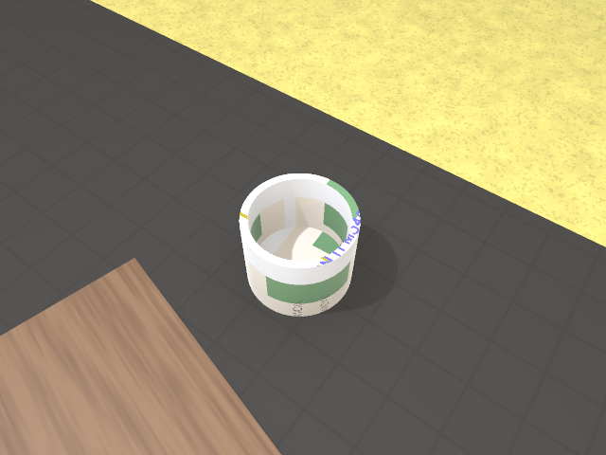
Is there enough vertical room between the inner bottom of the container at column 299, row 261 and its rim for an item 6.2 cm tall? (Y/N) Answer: N
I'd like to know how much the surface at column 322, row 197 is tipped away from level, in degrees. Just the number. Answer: 90
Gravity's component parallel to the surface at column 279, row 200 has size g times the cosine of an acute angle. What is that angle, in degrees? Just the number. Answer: 0
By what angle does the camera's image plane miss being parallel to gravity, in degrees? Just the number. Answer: 53
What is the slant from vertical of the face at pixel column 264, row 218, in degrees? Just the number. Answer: 0
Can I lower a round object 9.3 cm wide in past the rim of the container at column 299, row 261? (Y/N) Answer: N
